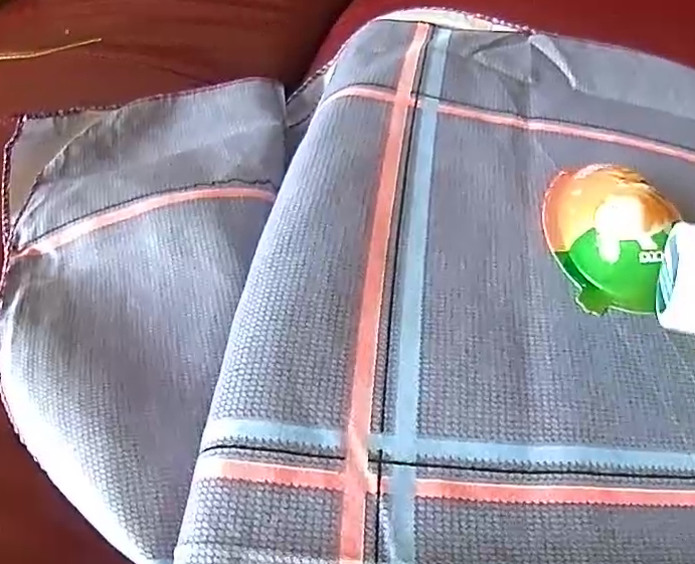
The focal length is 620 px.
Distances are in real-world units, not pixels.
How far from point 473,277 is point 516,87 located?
0.121 m

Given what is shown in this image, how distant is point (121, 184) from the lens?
263mm

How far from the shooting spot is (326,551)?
0.438 feet

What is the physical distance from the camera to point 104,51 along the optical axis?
351 millimetres

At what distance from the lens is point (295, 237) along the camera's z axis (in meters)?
0.198

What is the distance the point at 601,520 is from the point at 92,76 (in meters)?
0.340

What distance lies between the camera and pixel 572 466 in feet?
0.481

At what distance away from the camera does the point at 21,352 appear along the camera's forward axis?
0.669ft

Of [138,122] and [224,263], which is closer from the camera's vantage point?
[224,263]

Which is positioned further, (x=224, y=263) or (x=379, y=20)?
(x=379, y=20)

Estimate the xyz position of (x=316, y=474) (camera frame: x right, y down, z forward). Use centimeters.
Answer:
(-0.8, 4.6, 14.7)

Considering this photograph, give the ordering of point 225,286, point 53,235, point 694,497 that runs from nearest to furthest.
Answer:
point 694,497 < point 225,286 < point 53,235

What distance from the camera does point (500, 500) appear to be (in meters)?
0.142

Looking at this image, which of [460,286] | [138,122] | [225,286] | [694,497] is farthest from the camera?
[138,122]

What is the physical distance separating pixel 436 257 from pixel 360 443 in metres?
0.069

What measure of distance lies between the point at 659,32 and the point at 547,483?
48.7cm

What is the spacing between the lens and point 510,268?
0.194m

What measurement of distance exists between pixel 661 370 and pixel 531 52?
184 mm

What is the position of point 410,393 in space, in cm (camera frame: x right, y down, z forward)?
(1.7, 3.0, 16.2)

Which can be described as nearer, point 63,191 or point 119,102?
point 63,191

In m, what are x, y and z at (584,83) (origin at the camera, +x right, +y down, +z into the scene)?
(0.107, -0.100, 0.274)

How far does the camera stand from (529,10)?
47.3 centimetres

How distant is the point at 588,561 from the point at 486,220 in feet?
0.392
